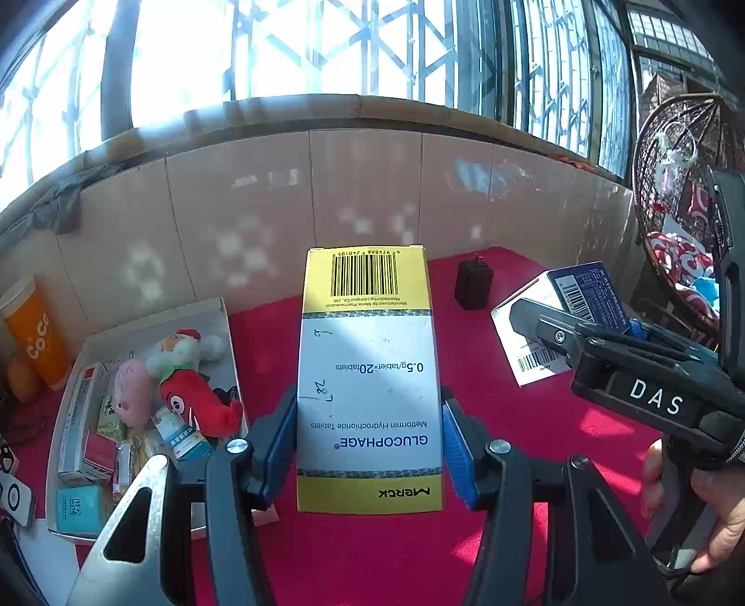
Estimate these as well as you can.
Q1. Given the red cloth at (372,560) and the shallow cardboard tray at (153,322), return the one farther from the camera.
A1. the shallow cardboard tray

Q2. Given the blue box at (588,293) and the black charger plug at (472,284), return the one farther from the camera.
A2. the black charger plug

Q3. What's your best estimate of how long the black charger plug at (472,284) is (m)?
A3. 0.081 m

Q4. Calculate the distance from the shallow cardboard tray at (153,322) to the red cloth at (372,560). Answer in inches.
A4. 15.8 in

